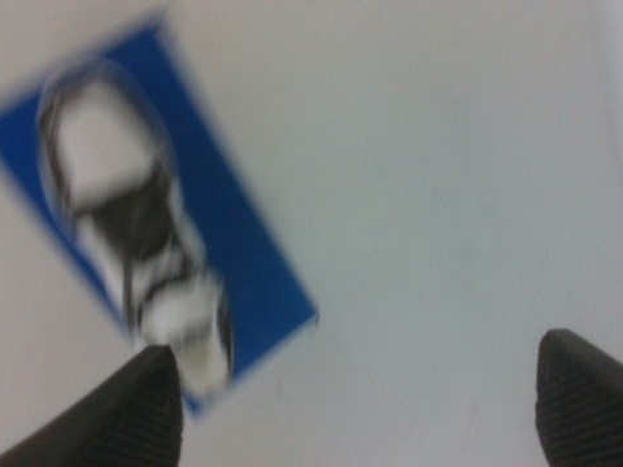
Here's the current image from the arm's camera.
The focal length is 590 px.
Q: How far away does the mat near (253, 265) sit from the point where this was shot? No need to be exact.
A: 0.35 metres
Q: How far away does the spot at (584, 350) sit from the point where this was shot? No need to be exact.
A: 0.10 metres
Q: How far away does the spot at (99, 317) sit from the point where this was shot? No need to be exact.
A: 0.32 metres
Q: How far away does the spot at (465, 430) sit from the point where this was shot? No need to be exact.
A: 0.47 metres
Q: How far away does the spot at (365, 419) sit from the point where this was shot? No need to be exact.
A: 0.42 metres
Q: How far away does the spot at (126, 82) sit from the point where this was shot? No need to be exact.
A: 0.30 metres
